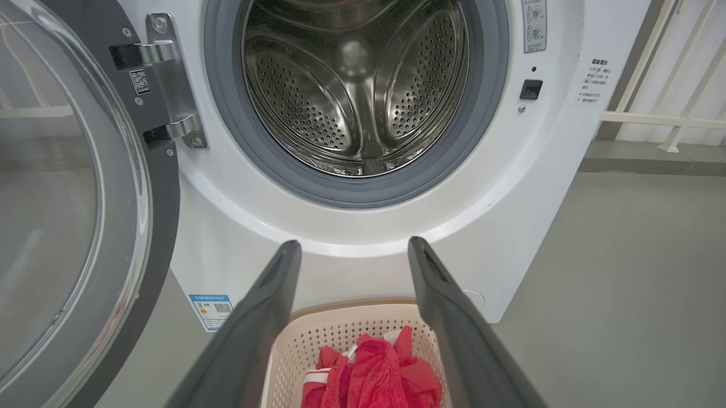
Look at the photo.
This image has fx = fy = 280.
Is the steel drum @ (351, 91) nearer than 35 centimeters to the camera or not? No
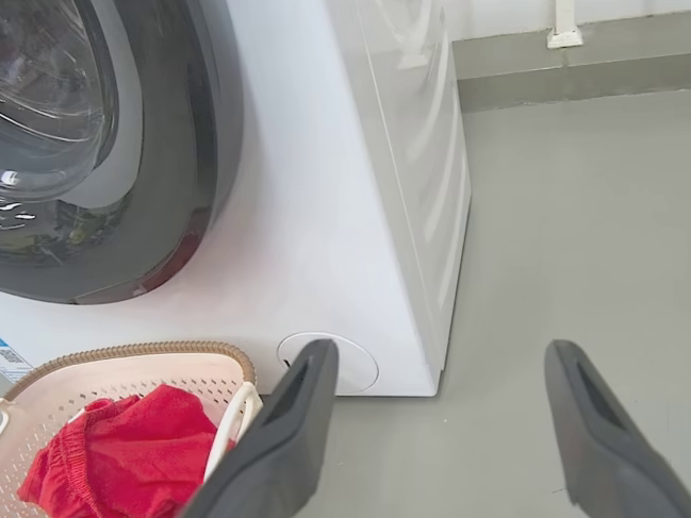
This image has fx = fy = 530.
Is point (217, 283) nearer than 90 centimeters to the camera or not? Yes
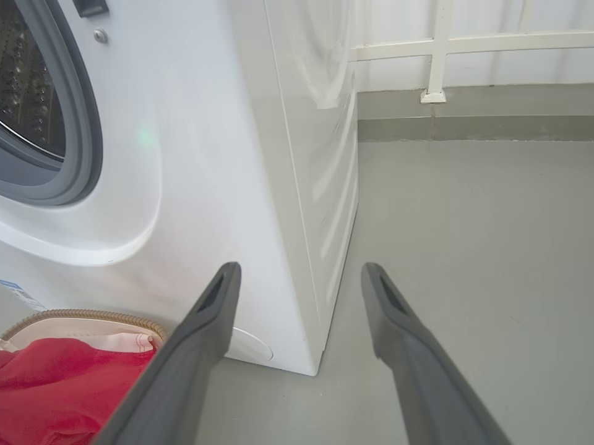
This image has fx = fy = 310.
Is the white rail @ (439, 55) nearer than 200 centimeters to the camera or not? Yes
